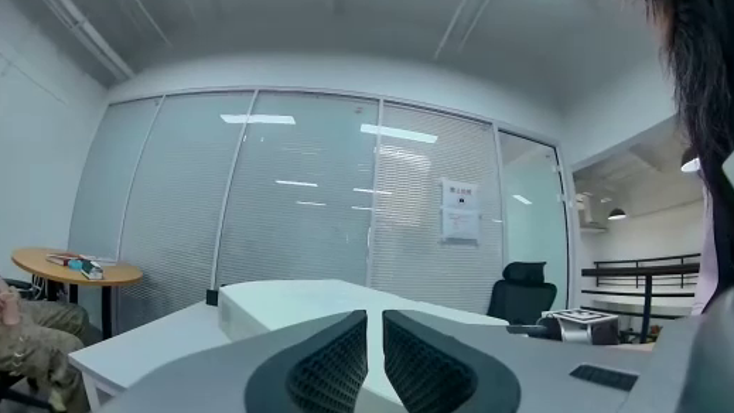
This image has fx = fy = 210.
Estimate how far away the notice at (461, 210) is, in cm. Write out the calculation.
True size ≈ 46.0 cm
Opposite edges: (461, 181), (461, 241)
Size in the image = 241 - 181 = 60 px
Distance from the camera = focal length * true size / size in the image = 210 * 46.0 / 60 = 161.0 cm
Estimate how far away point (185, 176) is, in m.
1.35
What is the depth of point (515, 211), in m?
1.62
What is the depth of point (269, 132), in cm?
149.8
